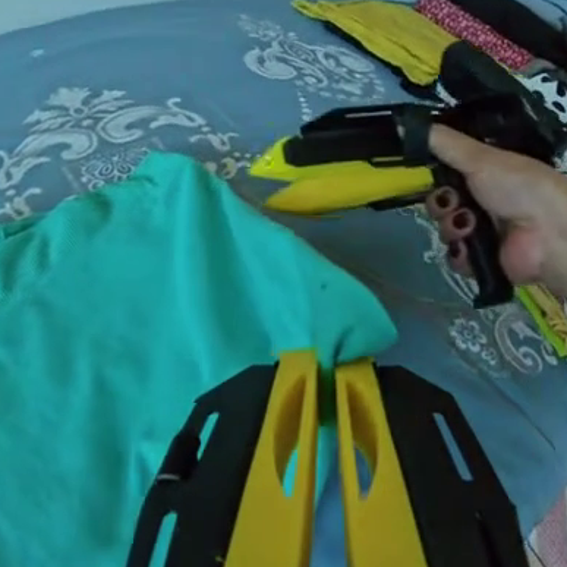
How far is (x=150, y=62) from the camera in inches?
19.55

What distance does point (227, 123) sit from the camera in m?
0.433

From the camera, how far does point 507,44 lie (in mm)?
847

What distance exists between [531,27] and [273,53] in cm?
74.7

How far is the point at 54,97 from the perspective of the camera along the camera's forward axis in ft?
1.380

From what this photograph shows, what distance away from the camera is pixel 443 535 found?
62mm

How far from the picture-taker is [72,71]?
18.11 inches

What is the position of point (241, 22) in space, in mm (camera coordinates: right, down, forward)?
(-79, -440, 632)

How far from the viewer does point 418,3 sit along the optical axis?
886mm

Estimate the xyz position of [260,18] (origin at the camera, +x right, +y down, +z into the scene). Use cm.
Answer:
(-5.0, -46.9, 66.0)

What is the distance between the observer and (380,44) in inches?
24.85

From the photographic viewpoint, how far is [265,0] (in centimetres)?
73.2

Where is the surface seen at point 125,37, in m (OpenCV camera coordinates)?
(-0.233, -0.365, 0.536)
